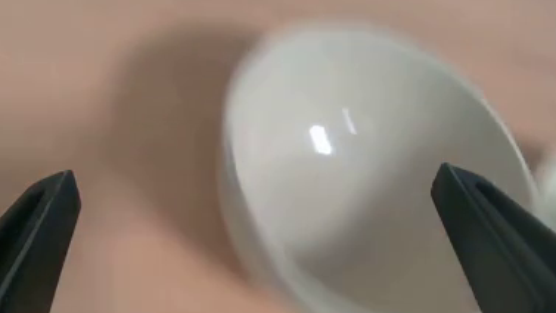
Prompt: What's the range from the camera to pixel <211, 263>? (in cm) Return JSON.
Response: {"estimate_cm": 21.9}

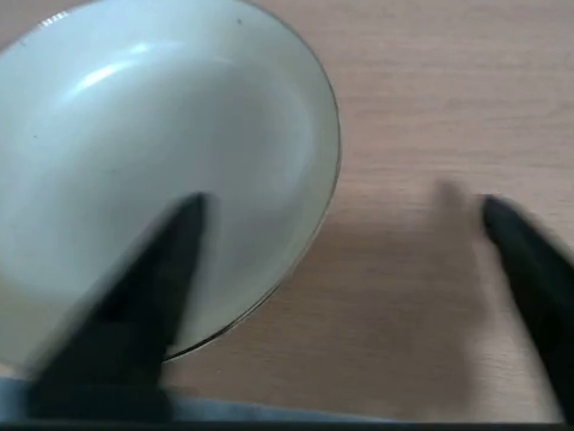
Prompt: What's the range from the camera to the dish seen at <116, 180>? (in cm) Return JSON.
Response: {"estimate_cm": 16.5}

